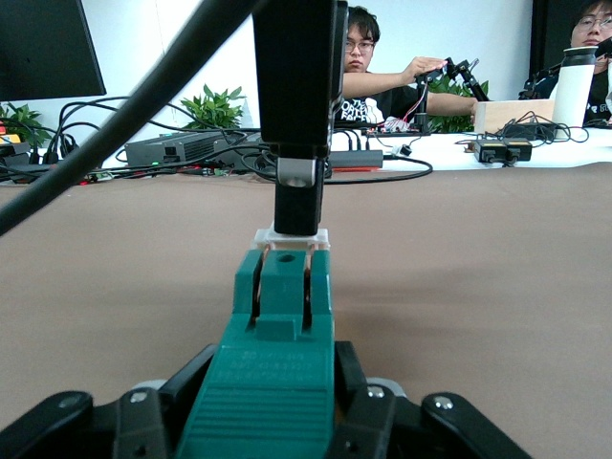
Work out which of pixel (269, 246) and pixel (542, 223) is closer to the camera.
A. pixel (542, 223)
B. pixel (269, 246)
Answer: B
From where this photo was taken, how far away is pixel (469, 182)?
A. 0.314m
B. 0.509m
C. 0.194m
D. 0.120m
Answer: B
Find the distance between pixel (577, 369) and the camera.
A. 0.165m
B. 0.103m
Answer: A
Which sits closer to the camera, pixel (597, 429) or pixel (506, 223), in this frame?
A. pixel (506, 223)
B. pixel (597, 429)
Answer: B
